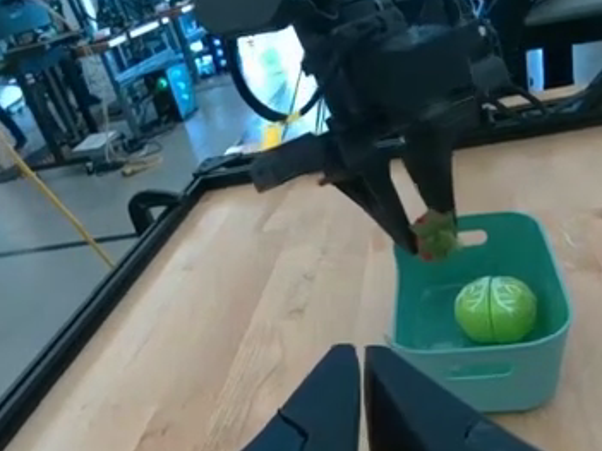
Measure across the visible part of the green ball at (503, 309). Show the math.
Actual size ≈ 5.0 cm
Edges: (455, 309), (535, 309)
Size in pixels = 535 - 455 = 80 px
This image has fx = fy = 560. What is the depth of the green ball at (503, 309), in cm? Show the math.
Distance = focal length * actual size / size in pixels = 560 * 5.0 / 80 = 35.0 cm
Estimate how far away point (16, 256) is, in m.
3.075
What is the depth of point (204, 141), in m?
4.135
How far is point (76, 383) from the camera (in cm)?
45.6
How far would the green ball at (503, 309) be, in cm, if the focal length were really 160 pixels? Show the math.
Distance = focal length * actual size / size in pixels = 160 * 5.0 / 80 = 10.0 cm
